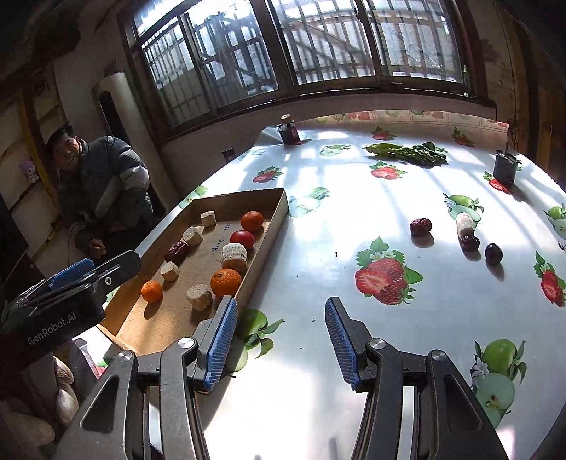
- What's the depth to the point at <207, 292>?
A) 35.8 cm
B) 23.3 cm
- B
- Given the point at <264, 366> and the point at <290, 262>, return the one farther from the camera.
A) the point at <290, 262>
B) the point at <264, 366>
- A
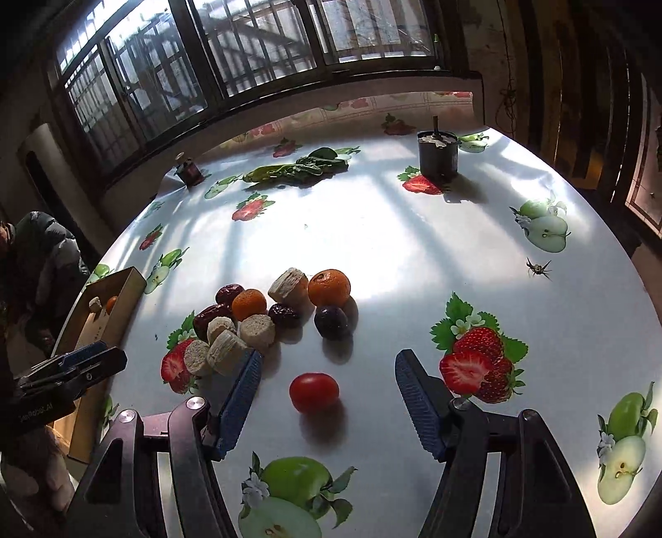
- What's the depth to the point at <308, 246>?
A) 180.8 cm
B) 28.0 cm
C) 52.1 cm
D) 97.1 cm
- B
- Given the point at <264, 331> and the point at <420, 378>, return the one farther from the camera.
A) the point at <264, 331>
B) the point at <420, 378>
- A
